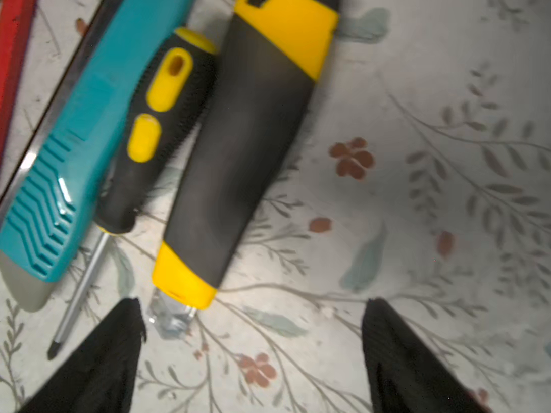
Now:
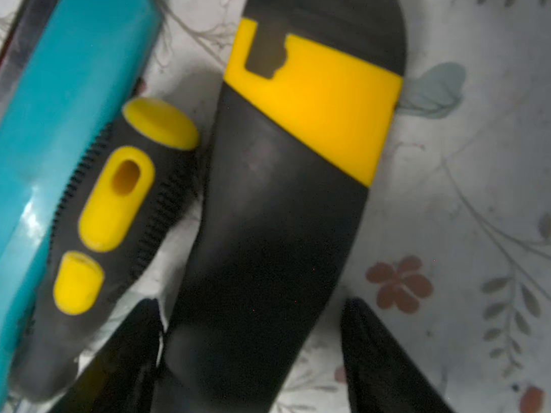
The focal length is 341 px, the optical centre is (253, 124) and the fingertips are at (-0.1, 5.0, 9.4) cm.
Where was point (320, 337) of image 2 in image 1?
[297, 196]
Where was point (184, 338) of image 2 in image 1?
[195, 170]
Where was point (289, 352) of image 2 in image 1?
[264, 180]
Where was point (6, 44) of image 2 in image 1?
out of view
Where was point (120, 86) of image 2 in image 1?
[173, 23]
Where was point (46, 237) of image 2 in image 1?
[123, 116]
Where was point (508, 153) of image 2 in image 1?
[419, 66]
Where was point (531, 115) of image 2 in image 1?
[432, 40]
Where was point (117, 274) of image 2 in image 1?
[169, 131]
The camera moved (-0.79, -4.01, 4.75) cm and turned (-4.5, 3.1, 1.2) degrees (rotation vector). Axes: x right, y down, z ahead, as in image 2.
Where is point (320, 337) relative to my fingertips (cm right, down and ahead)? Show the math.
In image 1: (297, 196)
Lens distortion: small
Without the rotation = (297, 196) rotated by (4.5, -3.1, -1.2) degrees = (279, 167)
Shift in y = 167 - 337 = -170 px
Pixels from centre = 167 - 124 = 43 px
Depth = (focal length · move down - pixels from centre · move ahead) / shift = (341 · (-4.01) - 43 · 4.75) / (-170) = (-1367.41 - 204.25) / (-170) = -1571.66 / (-170) = 9.2 cm
Right of the camera ≈ 1.8 cm
Down from the camera ≈ 5.4 cm
From the fingertips = (right, down, depth) - fingertips = (1.8, 5.4, 9.2) - (-0.1, 5.0, 9.4) = (1.9, 0.4, -0.2) cm
Between the fingers? yes
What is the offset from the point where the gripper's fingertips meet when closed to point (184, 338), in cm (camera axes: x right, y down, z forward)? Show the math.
In image 1: (195, 170)
Lens distortion: small
Without the rotation = (195, 170) rotated by (4.5, -3.1, -1.2) degrees = (177, 145)
Shift in y = 145 - 338 = -193 px
Pixels from centre = 145 - 124 = 21 px
Depth = (focal length · move down - pixels from centre · move ahead) / shift = (341 · (-4.01) - 21 · 4.75) / (-193) = (-1367.41 - 99.75) / (-193) = -1467.16 / (-193) = 7.6 cm
Right of the camera ≈ -1.5 cm
Down from the camera ≈ 4.5 cm
From the fingertips = (right, down, depth) - fingertips = (-1.5, 4.5, 7.6) - (-0.1, 5.0, 9.4) = (-1.4, -0.5, -1.8) cm
Between the fingers? maybe
